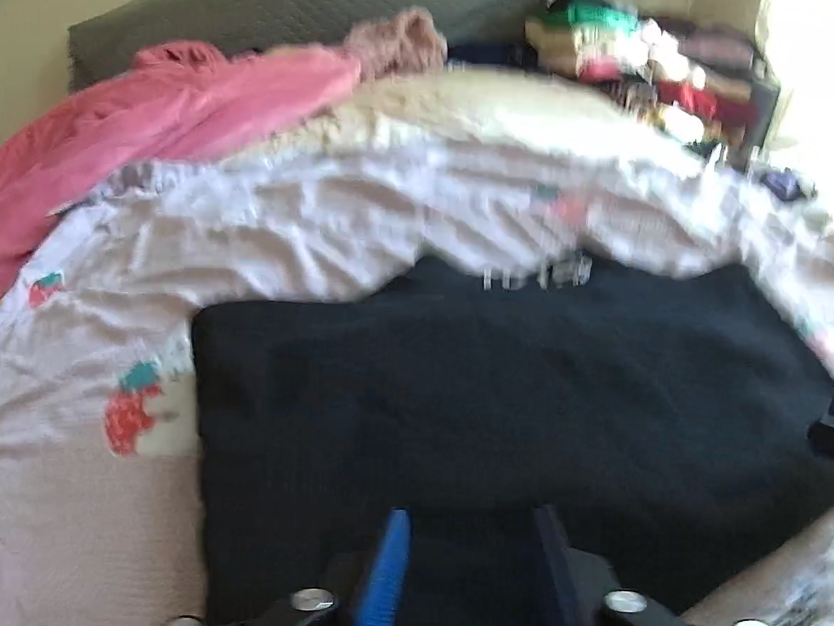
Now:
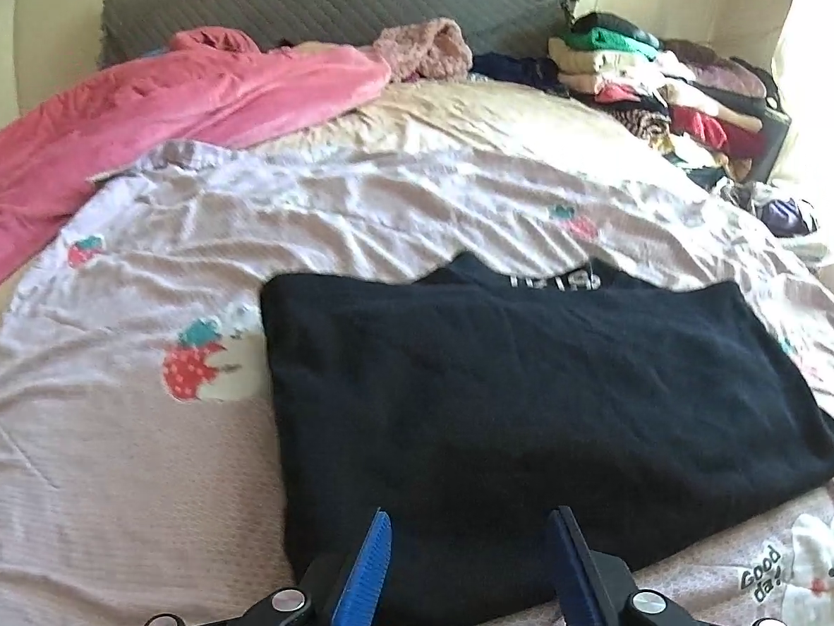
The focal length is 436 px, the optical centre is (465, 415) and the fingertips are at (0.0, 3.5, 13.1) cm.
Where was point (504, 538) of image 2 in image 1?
[479, 611]
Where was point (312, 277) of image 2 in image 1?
[247, 304]
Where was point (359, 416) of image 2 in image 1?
[303, 465]
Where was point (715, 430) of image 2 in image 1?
[732, 444]
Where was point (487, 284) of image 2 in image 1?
[456, 290]
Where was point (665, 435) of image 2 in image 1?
[672, 458]
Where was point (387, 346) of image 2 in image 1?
[335, 377]
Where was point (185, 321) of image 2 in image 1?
[127, 363]
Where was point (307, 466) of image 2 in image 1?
[245, 530]
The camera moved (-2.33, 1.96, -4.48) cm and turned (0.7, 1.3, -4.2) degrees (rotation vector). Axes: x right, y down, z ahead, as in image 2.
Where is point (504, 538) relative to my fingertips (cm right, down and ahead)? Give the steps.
Same point in image 1: (479, 611)
Lens distortion: too large to triangulate
Depth by eye ≈ 19.7 cm
Right of the camera = (x - centre x) * depth / focal length = (504 - 465) * 19.7 / 436 = 1.8 cm
Down from the camera = (y - centre y) * depth / focal length = (538 - 415) * 19.7 / 436 = 5.6 cm
Offset = (right, down, depth) - fingertips = (1.8, 5.6, 19.7) - (0.0, 3.5, 13.1) = (1.8, 2.1, 6.6) cm
Would closing now pinch that exact spot? no
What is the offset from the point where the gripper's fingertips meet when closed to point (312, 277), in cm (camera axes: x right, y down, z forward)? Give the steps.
Same point in image 1: (247, 304)
Lens distortion: too large to triangulate
Depth by eye ≈ 25.3 cm
Right of the camera ≈ -9.7 cm
Down from the camera ≈ -8.7 cm
Offset = (right, down, depth) - fingertips = (-9.7, -8.7, 25.3) - (0.0, 3.5, 13.1) = (-9.7, -12.2, 12.2) cm
Would closing now pinch that exact spot? no
